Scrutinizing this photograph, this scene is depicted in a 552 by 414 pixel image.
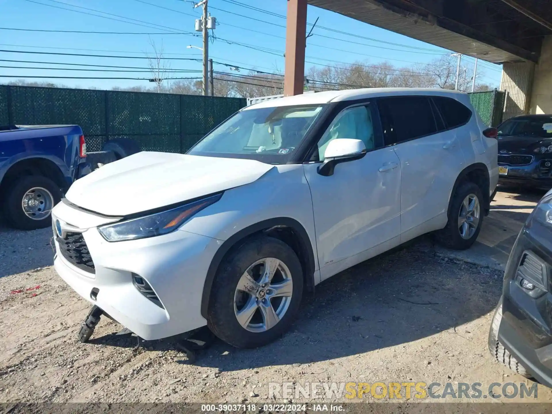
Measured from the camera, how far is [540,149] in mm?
8258

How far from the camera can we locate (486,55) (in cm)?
1717

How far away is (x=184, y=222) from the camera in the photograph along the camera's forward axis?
263cm

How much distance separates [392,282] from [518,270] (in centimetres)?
193

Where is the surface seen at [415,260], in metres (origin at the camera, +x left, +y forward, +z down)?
(-1.57, 4.82, 0.60)

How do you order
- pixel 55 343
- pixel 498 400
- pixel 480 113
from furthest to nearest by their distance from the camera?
pixel 480 113 > pixel 55 343 > pixel 498 400

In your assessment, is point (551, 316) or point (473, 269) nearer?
point (551, 316)

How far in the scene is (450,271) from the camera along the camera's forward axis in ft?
14.7

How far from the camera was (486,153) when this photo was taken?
5.07 meters

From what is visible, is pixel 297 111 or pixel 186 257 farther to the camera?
pixel 297 111

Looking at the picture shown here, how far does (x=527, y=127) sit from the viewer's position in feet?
31.7

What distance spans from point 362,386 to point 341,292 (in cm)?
138

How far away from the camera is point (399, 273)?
14.6 ft

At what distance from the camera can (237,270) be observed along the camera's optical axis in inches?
110

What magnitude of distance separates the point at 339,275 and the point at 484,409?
81.0 inches

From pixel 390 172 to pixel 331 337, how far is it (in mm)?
1568

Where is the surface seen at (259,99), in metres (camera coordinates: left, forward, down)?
(0.46, 11.73, -2.94)

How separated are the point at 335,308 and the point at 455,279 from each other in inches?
55.6

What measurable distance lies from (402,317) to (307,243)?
1089 mm

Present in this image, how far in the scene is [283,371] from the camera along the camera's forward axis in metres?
2.83

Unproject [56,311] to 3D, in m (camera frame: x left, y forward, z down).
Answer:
(1.91, 3.72, 0.91)

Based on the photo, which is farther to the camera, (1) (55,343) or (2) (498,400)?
(1) (55,343)

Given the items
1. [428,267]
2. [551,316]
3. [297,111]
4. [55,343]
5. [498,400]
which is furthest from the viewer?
[428,267]
